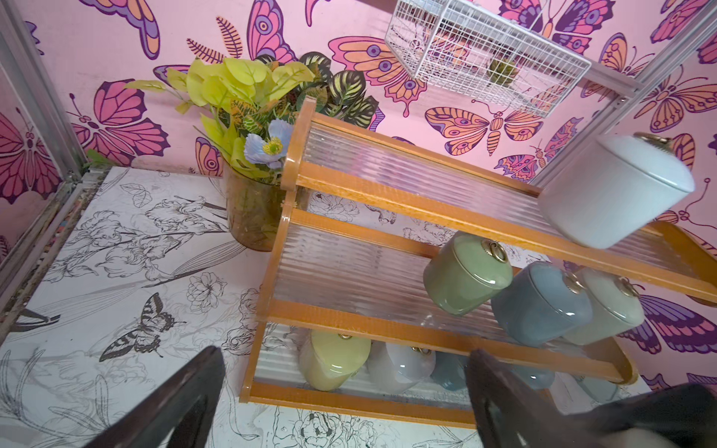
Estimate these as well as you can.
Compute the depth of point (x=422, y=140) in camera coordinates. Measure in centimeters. About 63.8 cm
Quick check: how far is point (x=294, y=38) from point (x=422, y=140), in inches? About 14.3 in
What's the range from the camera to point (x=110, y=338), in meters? About 0.322 m
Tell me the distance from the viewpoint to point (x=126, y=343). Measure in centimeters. About 32.5 cm
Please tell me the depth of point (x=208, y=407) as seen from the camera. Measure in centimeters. About 8.4 cm
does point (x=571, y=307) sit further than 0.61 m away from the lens No
